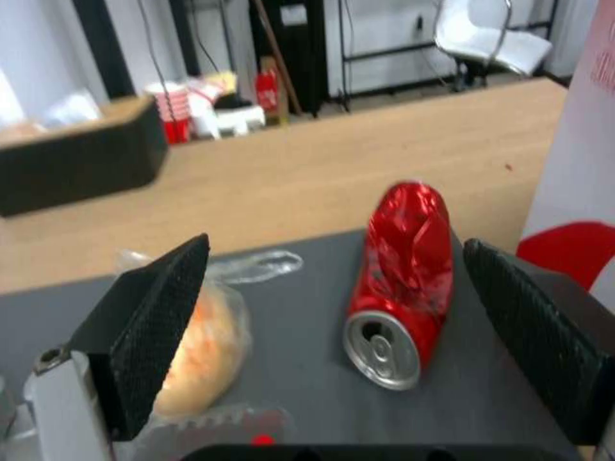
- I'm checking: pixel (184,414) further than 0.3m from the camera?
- no
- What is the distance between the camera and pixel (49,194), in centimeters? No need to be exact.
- Estimated at 44cm.
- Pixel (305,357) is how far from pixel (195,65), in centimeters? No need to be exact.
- I'd say 107cm.
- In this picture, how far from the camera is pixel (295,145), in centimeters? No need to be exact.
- Its depth is about 48cm.
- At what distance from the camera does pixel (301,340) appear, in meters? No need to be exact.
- It's 0.25m away.
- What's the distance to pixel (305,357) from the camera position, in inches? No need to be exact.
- Approximately 10in.
